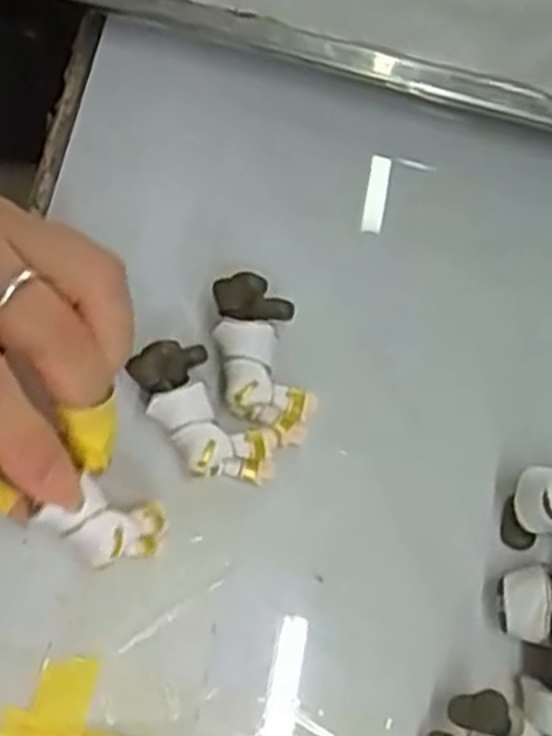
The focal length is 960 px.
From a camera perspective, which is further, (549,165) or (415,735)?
(549,165)

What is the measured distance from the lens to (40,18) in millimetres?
1312

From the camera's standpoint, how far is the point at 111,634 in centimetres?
26.7

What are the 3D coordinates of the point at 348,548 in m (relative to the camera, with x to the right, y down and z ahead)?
(0.021, 0.054, 0.286)

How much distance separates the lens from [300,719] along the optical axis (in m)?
0.266

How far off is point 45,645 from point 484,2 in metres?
0.274

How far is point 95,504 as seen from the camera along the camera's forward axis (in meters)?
0.253

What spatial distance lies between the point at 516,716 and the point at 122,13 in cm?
25.0

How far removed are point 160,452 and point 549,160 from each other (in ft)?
0.551

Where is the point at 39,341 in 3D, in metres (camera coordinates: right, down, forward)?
(-0.058, -0.006, 0.233)

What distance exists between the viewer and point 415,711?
10.67 inches

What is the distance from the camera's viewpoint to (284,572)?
0.280m

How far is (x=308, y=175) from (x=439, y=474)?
114 mm

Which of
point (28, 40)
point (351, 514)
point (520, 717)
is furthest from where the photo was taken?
point (28, 40)

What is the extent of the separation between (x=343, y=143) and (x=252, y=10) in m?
0.054

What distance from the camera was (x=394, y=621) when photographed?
28.1 cm

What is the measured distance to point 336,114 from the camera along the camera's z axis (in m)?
0.340

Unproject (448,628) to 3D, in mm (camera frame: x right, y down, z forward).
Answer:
(50, 76, 282)

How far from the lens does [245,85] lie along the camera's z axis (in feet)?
1.122

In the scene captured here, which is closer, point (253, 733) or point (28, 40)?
point (253, 733)

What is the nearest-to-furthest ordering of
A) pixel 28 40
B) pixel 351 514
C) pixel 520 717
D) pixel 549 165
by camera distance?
pixel 520 717 → pixel 351 514 → pixel 549 165 → pixel 28 40

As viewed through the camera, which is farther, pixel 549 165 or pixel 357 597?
pixel 549 165

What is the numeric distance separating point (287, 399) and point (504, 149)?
12.5 cm
